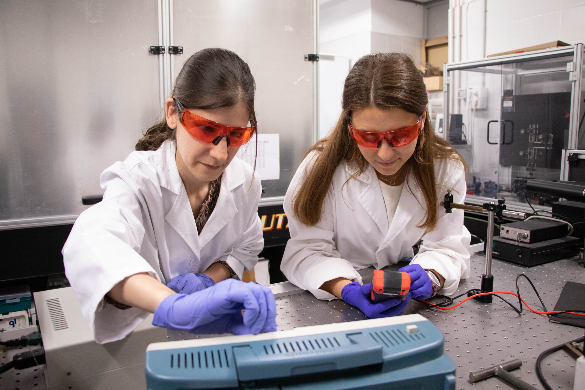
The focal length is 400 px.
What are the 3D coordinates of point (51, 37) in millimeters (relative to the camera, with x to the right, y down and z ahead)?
(-1023, -669, 1720)

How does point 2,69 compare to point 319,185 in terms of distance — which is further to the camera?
point 2,69

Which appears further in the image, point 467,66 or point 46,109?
point 467,66

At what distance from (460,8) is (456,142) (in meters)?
1.67

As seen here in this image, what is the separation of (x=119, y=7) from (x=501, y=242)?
187 cm

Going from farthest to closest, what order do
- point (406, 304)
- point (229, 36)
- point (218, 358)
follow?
point (229, 36) → point (406, 304) → point (218, 358)

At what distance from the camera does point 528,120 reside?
2.60 metres

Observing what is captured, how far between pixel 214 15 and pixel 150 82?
47 cm

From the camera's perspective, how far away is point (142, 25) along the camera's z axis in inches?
74.2

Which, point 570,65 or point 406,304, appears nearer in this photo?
point 406,304

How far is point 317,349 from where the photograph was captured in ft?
1.81

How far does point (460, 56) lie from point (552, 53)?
1.86 metres

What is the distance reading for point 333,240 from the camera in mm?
1349

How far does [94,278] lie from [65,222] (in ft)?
4.08

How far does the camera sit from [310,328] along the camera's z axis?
24.5 inches

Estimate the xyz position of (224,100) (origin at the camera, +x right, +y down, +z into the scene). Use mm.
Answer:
(-162, -224, 959)

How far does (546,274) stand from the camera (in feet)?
4.25

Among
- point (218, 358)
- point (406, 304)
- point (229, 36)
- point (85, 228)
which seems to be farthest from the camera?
point (229, 36)

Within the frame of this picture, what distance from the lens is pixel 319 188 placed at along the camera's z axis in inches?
49.1

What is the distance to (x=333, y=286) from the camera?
111 cm

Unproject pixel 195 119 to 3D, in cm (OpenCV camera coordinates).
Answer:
(-23, -18, 95)

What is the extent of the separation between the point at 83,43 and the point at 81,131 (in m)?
0.38

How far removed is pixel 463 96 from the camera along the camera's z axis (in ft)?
10.8
